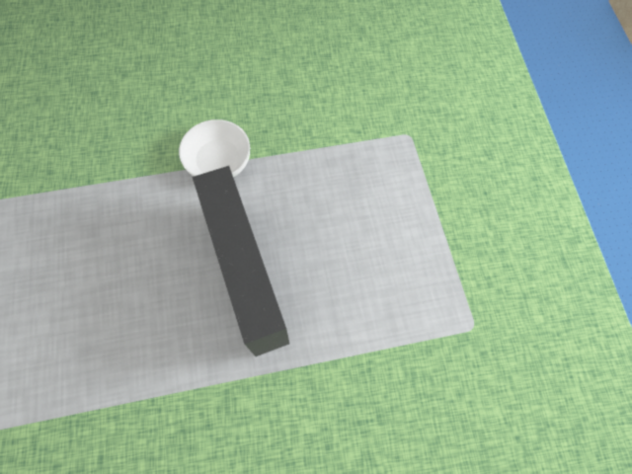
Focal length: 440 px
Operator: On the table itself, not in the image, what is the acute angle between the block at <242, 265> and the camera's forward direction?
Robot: 24°.
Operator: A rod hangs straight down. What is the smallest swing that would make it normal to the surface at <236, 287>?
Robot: 0°.
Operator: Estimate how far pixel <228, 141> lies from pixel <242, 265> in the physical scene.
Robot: 227mm.
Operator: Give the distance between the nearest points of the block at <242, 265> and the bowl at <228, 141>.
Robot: 30mm.
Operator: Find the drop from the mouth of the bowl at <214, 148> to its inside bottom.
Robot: 22mm.
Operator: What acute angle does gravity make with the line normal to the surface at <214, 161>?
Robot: 0°.
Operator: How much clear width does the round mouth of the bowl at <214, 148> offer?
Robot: 85mm.
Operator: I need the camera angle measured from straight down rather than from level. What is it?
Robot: 22°.
